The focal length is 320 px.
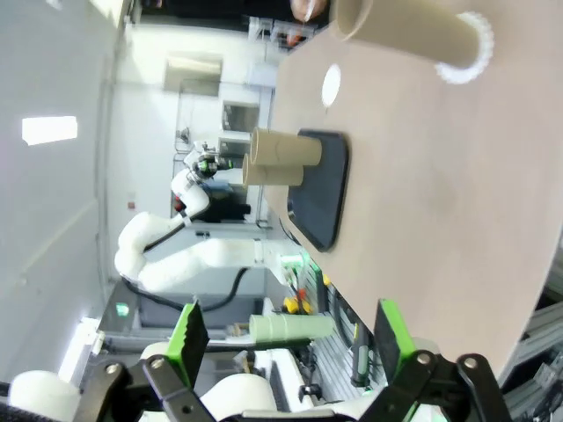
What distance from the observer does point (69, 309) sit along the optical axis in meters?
3.04

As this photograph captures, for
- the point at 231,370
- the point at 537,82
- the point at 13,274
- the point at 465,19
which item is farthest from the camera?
the point at 231,370

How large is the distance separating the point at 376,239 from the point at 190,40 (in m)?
4.48

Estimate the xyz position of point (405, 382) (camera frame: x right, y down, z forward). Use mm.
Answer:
(36, 50, 83)

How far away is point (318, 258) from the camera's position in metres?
0.74

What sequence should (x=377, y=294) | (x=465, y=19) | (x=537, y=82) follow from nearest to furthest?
(x=537, y=82) → (x=465, y=19) → (x=377, y=294)

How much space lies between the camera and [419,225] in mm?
407

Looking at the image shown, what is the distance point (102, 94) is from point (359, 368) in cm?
442.1

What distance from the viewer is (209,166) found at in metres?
1.14

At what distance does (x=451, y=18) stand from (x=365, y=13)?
0.10 m

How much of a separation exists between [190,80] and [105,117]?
129.8 centimetres

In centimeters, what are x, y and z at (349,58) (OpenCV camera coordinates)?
(13.3, -33.4, 59.9)

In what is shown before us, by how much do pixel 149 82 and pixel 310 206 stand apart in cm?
412.9

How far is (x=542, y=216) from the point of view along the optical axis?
225mm

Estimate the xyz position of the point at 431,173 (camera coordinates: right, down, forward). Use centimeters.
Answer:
(18.9, -5.9, 38.3)

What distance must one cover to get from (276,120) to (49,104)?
246.5cm

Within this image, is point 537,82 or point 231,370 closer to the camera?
point 537,82

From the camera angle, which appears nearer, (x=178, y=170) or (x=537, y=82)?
(x=537, y=82)

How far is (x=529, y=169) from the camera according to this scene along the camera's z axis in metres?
0.24

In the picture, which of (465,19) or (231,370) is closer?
(465,19)

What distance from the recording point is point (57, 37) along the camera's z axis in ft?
6.56

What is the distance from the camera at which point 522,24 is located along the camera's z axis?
0.707 ft

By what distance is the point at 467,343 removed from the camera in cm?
30.4
